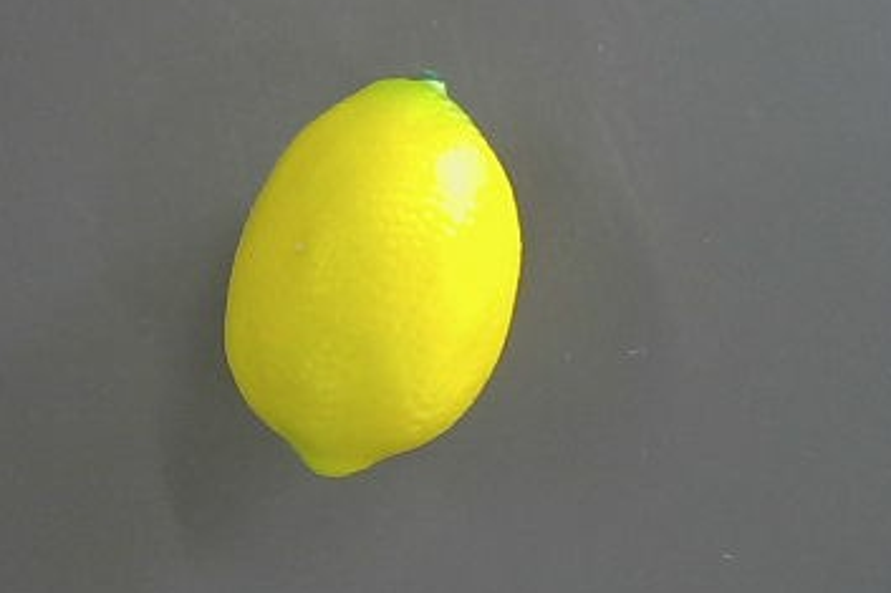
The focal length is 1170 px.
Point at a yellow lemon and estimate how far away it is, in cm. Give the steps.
Pixel: (377, 261)
Endpoints: (251, 403), (495, 159)
Apparent size = √((495 - 251)² + (403 - 159)²) = 345 px
Actual size ≈ 7.7 cm
Depth = focal length × actual size / apparent size = 1170 × 7.7 / 345 = 26.1 cm
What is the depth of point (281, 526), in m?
0.304
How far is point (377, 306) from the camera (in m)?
0.246
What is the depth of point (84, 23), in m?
0.310
